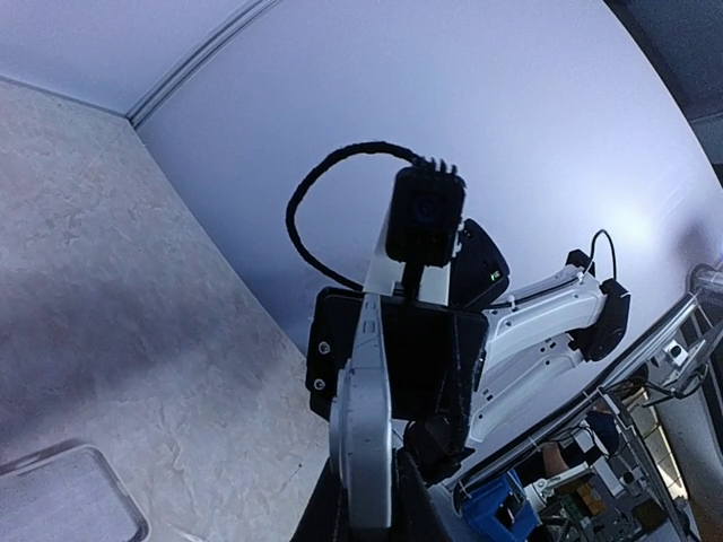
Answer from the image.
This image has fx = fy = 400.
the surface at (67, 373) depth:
23.3 cm.
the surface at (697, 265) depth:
66.9 cm.
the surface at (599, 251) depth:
68.3 cm.
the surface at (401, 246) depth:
20.2 cm.
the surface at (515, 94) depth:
65.0 cm.
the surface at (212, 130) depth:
68.9 cm.
